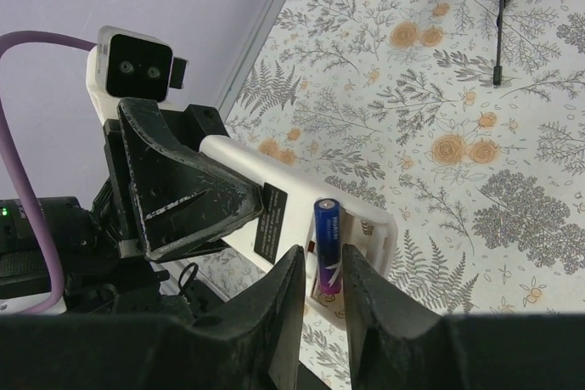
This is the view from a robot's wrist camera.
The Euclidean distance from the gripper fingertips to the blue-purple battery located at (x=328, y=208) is 0.02m.
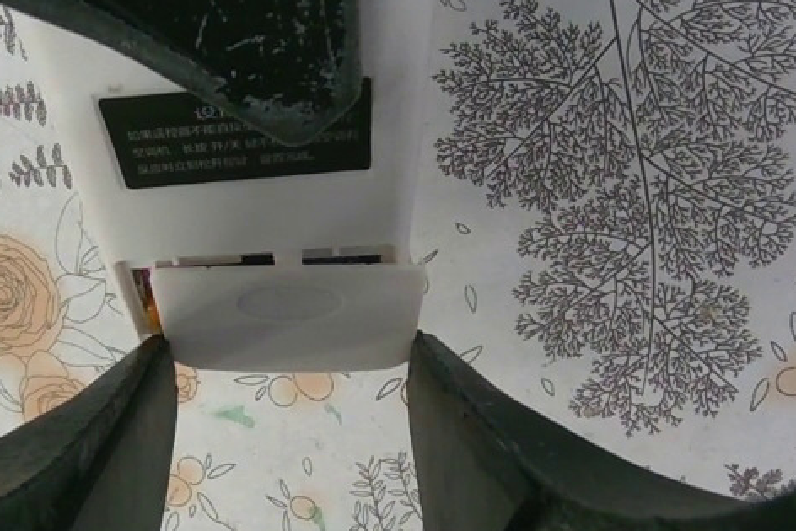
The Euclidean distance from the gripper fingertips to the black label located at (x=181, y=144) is 0.06m.
